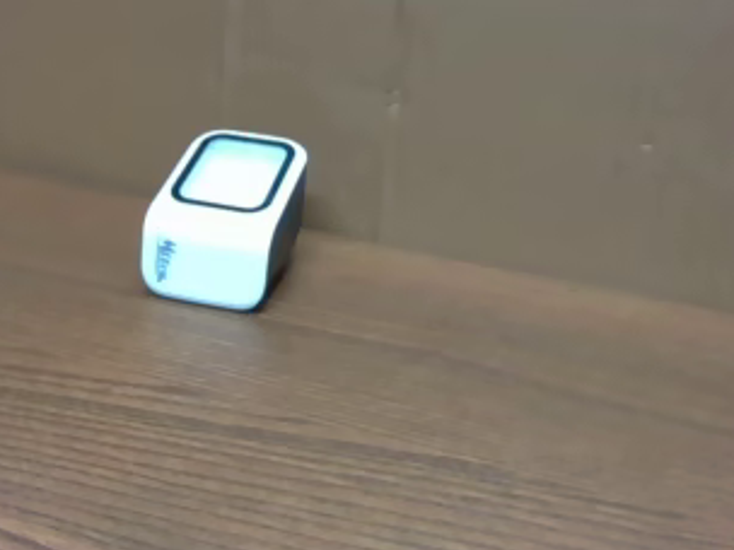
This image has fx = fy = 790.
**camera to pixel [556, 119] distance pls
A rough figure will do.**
The estimated depth of pixel [556, 119] from the camera is 59 centimeters.

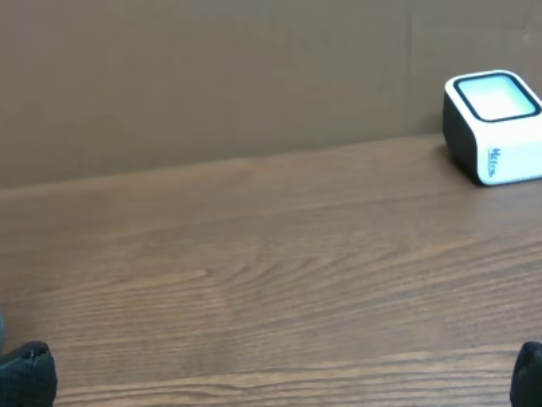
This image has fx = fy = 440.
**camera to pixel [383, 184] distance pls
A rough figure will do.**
The estimated depth of pixel [383, 184] from the camera is 51 centimeters.

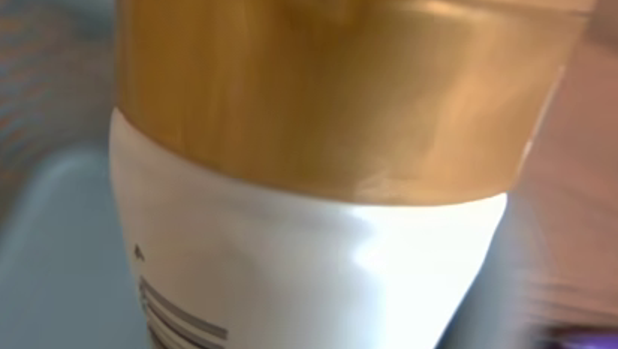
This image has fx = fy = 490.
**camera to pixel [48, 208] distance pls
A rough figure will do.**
The estimated depth of pixel [48, 208] from the camera is 39 centimeters.

